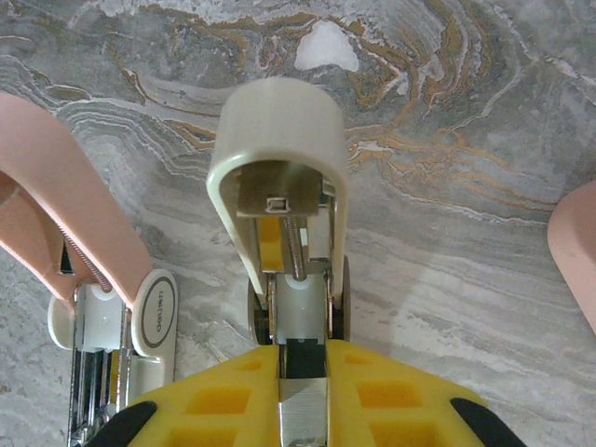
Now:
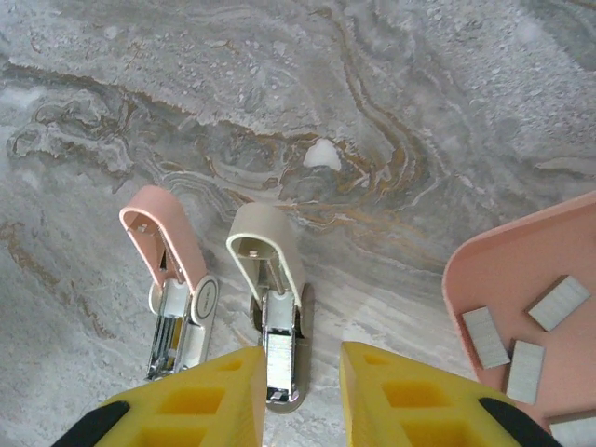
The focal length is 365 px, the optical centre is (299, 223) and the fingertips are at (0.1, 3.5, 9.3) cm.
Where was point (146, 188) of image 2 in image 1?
out of view
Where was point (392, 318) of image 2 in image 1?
[470, 299]
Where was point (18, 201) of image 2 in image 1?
out of view
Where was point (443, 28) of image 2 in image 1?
out of view
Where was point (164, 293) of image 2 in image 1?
[78, 312]
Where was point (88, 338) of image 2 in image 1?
out of view
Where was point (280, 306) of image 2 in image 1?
[301, 301]
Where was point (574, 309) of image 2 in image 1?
out of view
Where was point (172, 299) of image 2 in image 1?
[96, 320]
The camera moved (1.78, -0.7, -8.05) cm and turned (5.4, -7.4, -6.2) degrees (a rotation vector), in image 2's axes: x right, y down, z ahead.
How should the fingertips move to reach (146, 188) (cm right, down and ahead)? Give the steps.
Match in image 1: out of view, so can't triangulate
Depth by eye ≈ 15.4 cm
Right of the camera = (x − centre x) × depth ÷ focal length = (146 − 299) × 15.4 ÷ 365 = -6.5 cm
Down from the camera = (y − centre y) × depth ÷ focal length = (188 − 223) × 15.4 ÷ 365 = -1.5 cm
Offset = (right, down, depth) − fingertips = (-6.5, -1.5, 15.4) − (0.1, 3.5, 9.3) = (-6.6, -5.0, 6.1) cm
Between the fingers? no
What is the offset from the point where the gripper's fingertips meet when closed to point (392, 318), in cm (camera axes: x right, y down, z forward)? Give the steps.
Match in image 1: (470, 299)
Lens distortion: small
Without the rotation = (470, 299) rotated by (-5.4, 7.4, 6.2) degrees = (525, 366)
Parallax in x = 525 − 392 = 133 px
Pixels from centre = 525 − 299 = 226 px
Depth = (focal length × move right − pixels from centre × move ahead) ÷ parallax = (365 × 1.78 − 226 × (-8.05)) ÷ 133 = (649.7 − (-1819.3)) ÷ 133 = 2469 ÷ 133 = 18.6 cm
Right of the camera = (x − centre x) × depth ÷ focal length = (392 − 299) × 18.6 ÷ 365 = 4.7 cm
Down from the camera = (y − centre y) × depth ÷ focal length = (318 − 223) × 18.6 ÷ 365 = 4.8 cm
Offset = (right, down, depth) − fingertips = (4.7, 4.8, 18.6) − (0.1, 3.5, 9.3) = (4.6, 1.3, 9.3) cm
Between the fingers? no
